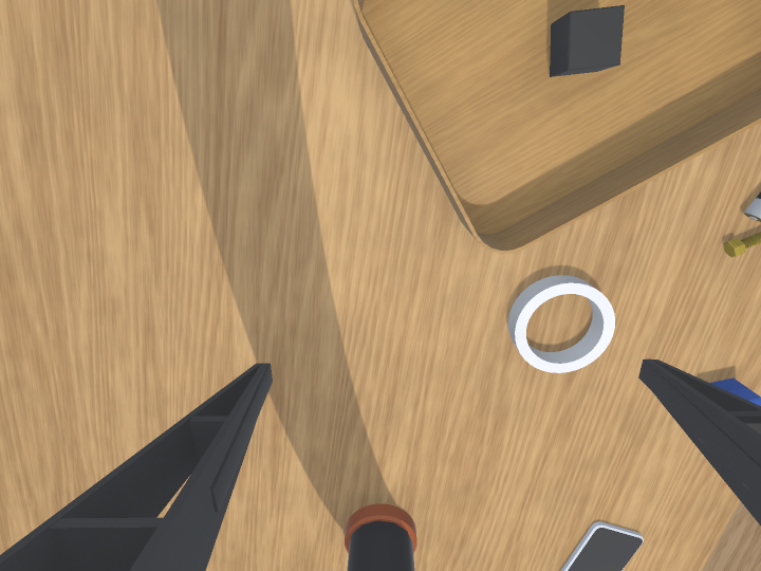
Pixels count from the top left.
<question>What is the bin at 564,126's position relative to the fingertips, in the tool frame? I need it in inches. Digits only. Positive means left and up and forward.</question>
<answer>[-5.7, 2.1, 12.2]</answer>
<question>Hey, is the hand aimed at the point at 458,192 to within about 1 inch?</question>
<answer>no</answer>
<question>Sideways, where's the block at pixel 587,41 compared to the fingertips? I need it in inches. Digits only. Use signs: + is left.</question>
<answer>-5.3</answer>
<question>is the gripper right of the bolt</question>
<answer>no</answer>
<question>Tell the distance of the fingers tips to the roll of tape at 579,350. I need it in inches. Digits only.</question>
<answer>15.1</answer>
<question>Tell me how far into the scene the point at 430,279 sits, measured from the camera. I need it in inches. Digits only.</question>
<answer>17.0</answer>
